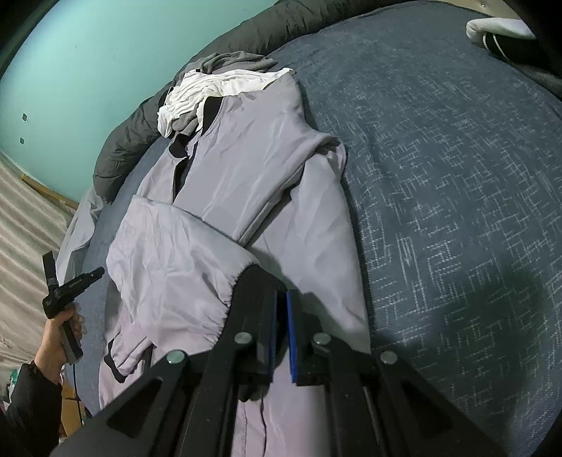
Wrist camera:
Of the grey jacket at (245, 168) and the bed at (456, 175), the camera is farther from the grey jacket.
The direct distance between the dark rolled duvet at (126, 148) and the grey jacket at (245, 168) works out to 90.6 centimetres.
Measured from the camera, the dark rolled duvet at (126, 148) is 73.7 centimetres away.
